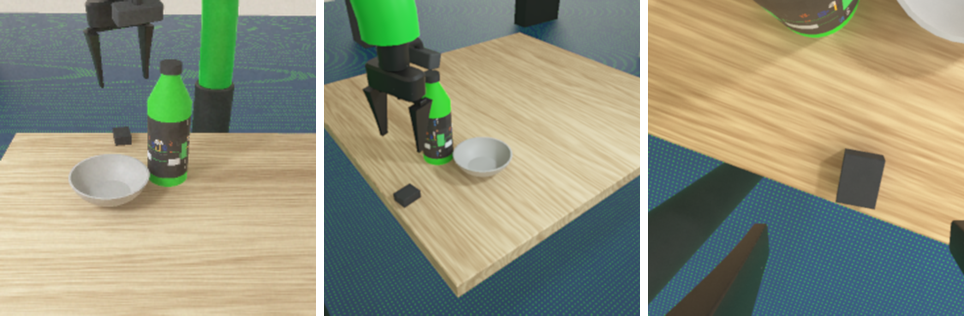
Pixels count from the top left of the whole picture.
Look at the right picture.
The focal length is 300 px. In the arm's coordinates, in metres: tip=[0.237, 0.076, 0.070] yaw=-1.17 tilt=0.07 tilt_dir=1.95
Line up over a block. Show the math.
Block: pixel (860, 178)
Going straight down, the gripper lands at: (855, 167)
Gap right in the picture ~ 0.003 m
Gap up in the picture ~ -0.008 m
Picture right, in the arm's axes = (cos(yaw), sin(yaw)) = (cos(-1.17), sin(-1.17)) = (0.390, -0.921)
Picture up, in the arm's axes = (-sin(yaw), cos(yaw)) = (0.921, 0.390)
Move = gap right * picture right + gap up * picture up = 0.003 * (0.390, -0.921) + (-0.008) * (0.921, 0.390) = (-0.006, -0.006) m
Target = tip + move = (0.237, 0.076) + (-0.006, -0.006) = (0.231, 0.070) m
Length of the move = sqrt((-0.006)**2 + (-0.006)**2) = 0.008 m
Already lined up (within 0.02 m)? 0.008 < 0.02, so yes
